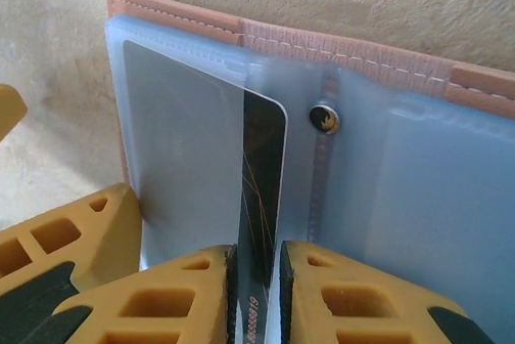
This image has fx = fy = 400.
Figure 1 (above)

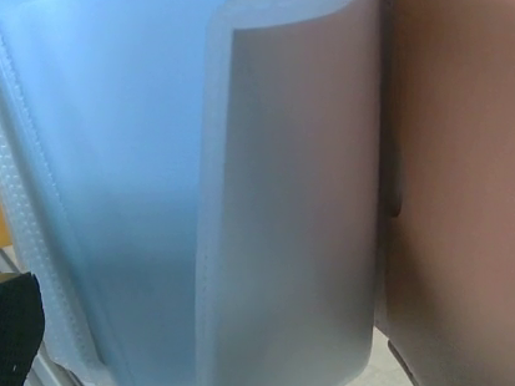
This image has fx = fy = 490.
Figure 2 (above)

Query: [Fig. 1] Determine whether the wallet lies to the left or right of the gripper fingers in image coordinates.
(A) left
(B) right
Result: (B)
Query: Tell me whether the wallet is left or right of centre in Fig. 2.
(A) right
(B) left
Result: (A)
